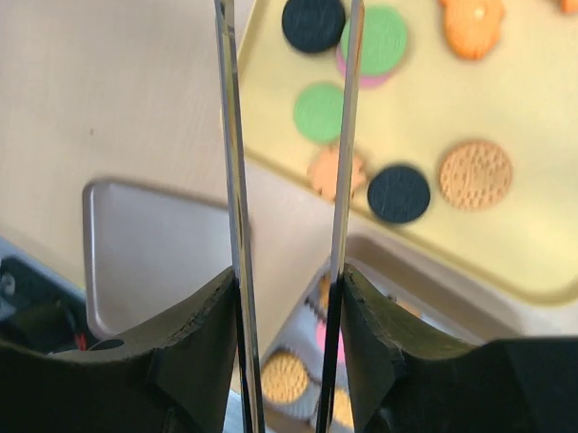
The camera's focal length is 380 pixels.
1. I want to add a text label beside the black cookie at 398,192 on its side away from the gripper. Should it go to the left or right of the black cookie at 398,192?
Right
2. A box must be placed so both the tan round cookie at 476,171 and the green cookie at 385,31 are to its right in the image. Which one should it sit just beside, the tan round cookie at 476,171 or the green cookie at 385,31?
The green cookie
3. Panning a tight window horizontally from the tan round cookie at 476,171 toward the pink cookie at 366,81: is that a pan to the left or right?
Left
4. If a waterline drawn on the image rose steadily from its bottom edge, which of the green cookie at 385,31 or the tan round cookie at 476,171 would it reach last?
The green cookie
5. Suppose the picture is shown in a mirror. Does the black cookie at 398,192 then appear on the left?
Yes
